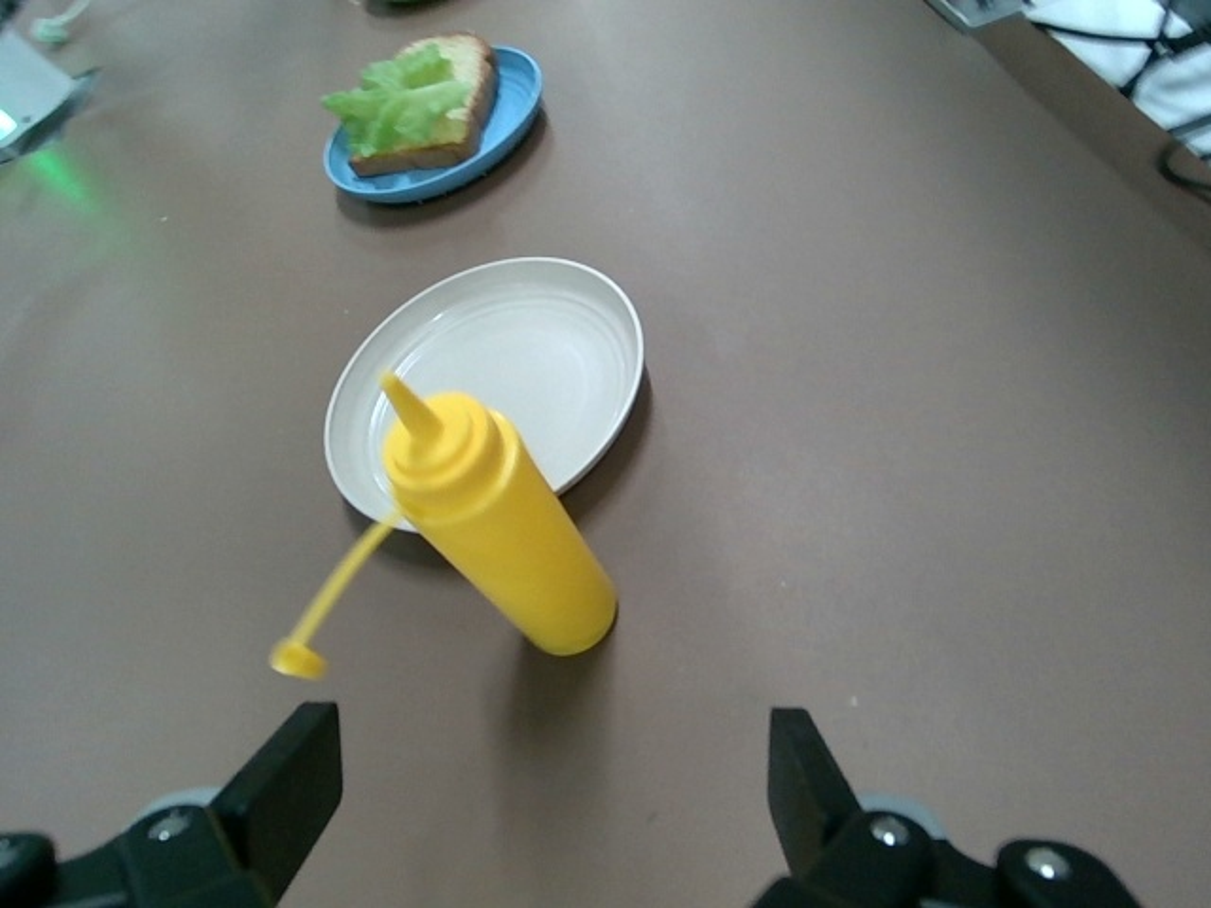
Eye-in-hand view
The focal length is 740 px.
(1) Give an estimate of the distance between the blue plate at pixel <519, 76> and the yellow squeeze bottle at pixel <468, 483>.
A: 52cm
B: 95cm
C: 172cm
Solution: A
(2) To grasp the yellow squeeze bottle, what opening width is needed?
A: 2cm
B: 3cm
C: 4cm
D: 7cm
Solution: C
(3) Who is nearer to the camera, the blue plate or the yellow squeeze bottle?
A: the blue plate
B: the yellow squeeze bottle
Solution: B
